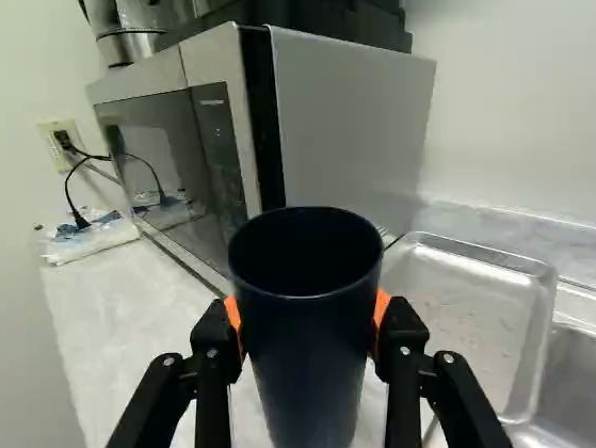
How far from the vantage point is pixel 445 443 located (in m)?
0.204

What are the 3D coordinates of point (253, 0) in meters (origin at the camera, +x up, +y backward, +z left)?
(0.192, -0.232, 0.038)

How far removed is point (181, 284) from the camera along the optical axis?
448 millimetres

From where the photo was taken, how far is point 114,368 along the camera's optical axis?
30.2cm

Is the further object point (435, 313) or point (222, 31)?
point (435, 313)

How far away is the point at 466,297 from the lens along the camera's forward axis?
1.219ft

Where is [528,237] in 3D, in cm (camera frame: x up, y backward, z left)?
(-2.3, -42.0, -39.6)

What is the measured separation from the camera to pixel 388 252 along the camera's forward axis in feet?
1.524

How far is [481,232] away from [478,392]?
0.463 meters

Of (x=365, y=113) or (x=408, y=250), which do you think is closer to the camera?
(x=365, y=113)

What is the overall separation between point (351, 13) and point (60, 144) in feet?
2.215

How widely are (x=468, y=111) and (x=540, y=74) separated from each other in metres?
0.101

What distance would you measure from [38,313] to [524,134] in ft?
3.677

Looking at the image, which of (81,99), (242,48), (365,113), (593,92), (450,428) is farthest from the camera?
(81,99)

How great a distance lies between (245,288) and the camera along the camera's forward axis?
10.2 centimetres

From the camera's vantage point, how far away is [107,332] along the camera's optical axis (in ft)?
1.172

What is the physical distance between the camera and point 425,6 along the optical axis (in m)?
0.449

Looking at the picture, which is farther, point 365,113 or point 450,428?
point 365,113

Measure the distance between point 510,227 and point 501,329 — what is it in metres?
0.212

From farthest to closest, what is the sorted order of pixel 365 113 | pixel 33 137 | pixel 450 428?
pixel 33 137
pixel 365 113
pixel 450 428

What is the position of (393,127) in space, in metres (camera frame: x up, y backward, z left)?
(0.135, -0.364, -0.135)

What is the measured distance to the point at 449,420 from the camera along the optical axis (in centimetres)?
9.9

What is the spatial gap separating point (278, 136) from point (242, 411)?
0.877 feet
